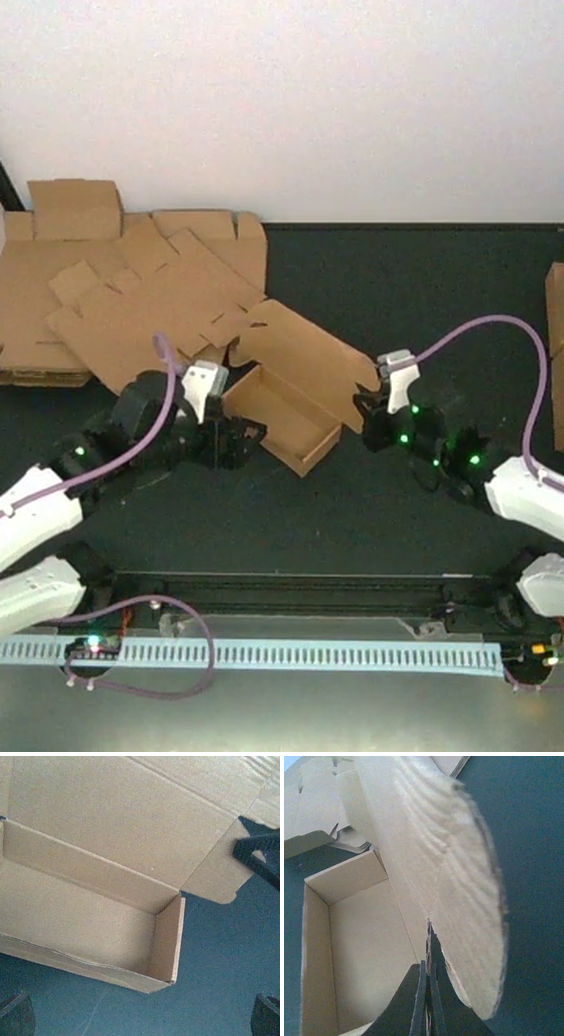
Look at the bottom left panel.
The left-right offset of the tray near x=67, y=917 with respect to the end effector is 3.0 inches left.
The forward offset of the tray near x=67, y=917 from the gripper's fingertips along the gripper's pointing direction is 6.5 inches.
